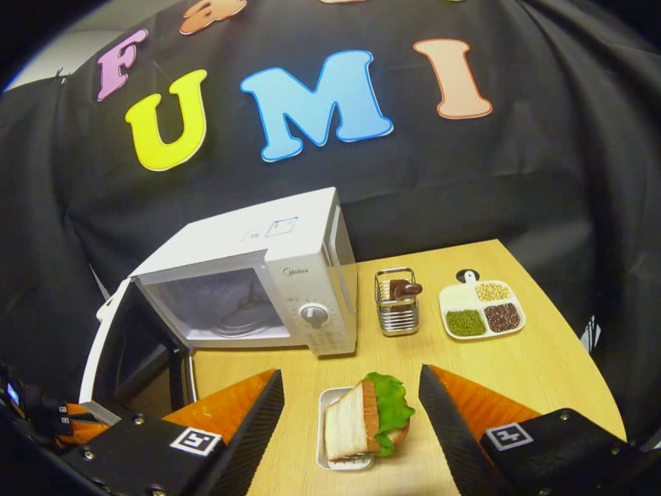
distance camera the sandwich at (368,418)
approx. 9.2 inches
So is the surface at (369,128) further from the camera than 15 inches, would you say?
yes
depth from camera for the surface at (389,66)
approx. 20.6 inches
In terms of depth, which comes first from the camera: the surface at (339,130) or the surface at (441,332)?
the surface at (441,332)
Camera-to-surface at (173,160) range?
approx. 25.5 inches
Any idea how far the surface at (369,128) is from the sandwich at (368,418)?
approx. 25.9 inches
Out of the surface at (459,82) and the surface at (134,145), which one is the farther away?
the surface at (134,145)
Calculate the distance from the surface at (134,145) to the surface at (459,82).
approx. 37.6 inches
